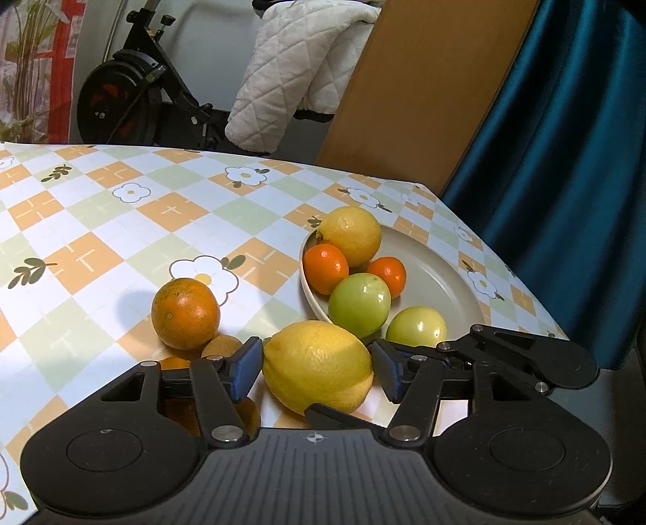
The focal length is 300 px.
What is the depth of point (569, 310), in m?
0.453
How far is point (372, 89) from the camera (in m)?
0.547
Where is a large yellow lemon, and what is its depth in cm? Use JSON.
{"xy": [315, 362], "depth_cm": 14.3}
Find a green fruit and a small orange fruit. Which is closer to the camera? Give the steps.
Green fruit: pixel (359, 301), depth ≈ 20.7 cm
Small orange fruit: pixel (389, 268), depth ≈ 25.2 cm
Depths: 20.7 < 25.2
Answer: green fruit
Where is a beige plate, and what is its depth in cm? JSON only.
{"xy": [434, 285], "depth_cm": 31.4}
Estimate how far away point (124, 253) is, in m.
0.211
